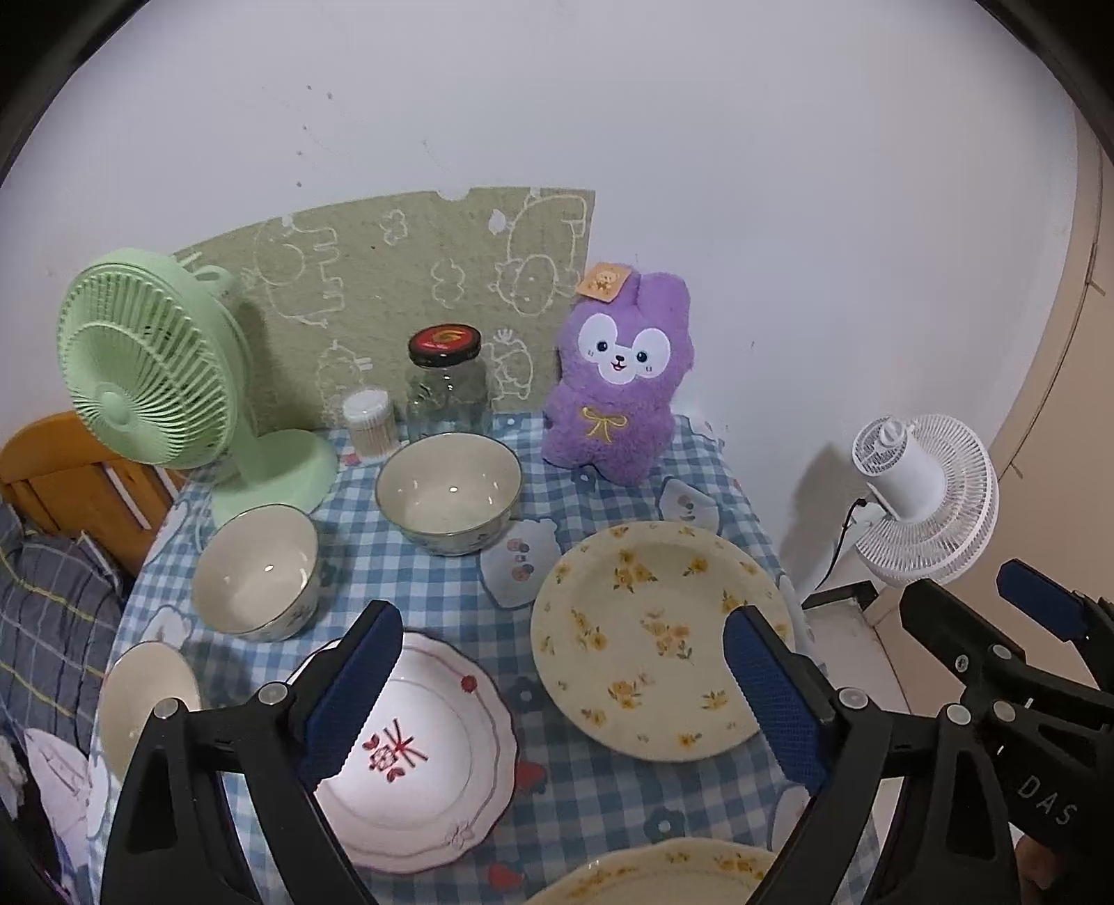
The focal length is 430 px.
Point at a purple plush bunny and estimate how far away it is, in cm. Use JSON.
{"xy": [628, 350], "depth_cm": 38.8}
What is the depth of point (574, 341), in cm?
40.6
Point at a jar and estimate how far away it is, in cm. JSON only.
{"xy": [446, 388], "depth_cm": 38.2}
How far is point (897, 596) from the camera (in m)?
0.978
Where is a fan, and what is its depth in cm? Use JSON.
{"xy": [930, 473], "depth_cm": 43.6}
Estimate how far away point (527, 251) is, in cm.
39.0
